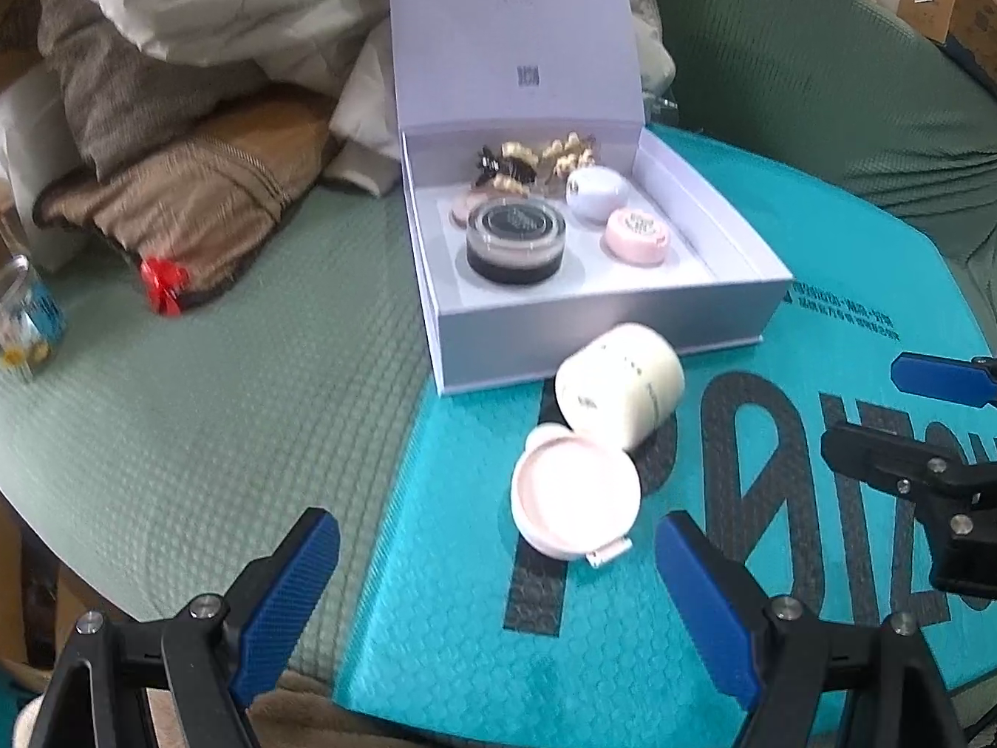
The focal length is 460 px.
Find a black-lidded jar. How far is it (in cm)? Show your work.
Location: (513, 238)
Endpoints: (465, 240), (565, 240)
Size in the image = 565 − 465 = 100 px
Real size ≈ 6.3 cm
Distance = focal length × real size ÷ size in the image = 460 × 6.3 ÷ 100 = 29.0 cm
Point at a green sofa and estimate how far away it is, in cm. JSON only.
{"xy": [179, 391], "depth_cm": 23.4}
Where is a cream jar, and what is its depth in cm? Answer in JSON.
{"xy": [618, 383], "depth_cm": 18.8}
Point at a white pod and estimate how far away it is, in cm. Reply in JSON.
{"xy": [595, 191], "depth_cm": 30.8}
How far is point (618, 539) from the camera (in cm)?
18.0
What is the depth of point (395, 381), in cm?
24.8
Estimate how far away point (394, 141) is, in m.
0.330
